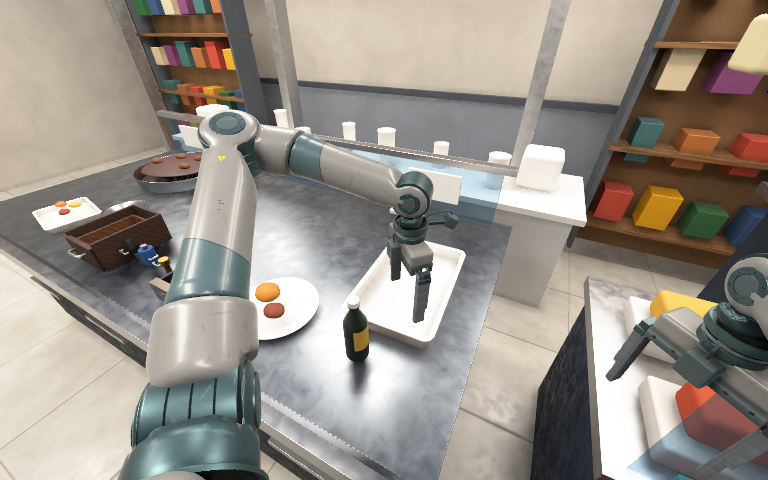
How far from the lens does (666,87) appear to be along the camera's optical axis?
6.011 feet

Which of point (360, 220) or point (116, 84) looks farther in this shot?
point (116, 84)

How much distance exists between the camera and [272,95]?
3.933 metres

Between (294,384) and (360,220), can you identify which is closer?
(294,384)

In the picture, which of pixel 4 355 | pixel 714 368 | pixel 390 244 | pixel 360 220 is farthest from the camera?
pixel 4 355

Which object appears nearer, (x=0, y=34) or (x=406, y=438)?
(x=406, y=438)

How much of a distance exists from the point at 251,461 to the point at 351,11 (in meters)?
3.726

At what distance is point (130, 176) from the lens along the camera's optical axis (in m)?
1.954

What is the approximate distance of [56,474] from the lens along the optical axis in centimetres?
133.7

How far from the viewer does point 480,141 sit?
3.035m

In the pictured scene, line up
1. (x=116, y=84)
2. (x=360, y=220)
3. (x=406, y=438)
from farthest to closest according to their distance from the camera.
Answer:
(x=116, y=84) > (x=360, y=220) > (x=406, y=438)

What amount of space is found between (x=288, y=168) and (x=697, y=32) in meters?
2.632

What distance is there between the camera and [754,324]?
1.035ft

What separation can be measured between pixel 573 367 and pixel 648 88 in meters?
2.004

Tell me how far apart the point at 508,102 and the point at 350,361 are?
275.9cm

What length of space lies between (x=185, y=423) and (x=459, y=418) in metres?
1.562

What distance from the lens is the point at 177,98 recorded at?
13.066ft

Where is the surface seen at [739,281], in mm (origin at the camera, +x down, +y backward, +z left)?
(44, -316, -376)

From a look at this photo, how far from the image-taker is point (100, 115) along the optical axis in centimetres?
432.9

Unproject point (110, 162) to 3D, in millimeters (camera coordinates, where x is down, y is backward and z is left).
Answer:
(-1175, -4532, 4148)

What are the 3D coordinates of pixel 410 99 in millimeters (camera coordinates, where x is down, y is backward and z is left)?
(-1477, -3141, -279)

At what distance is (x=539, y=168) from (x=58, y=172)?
589.4 cm

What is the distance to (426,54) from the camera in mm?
2909
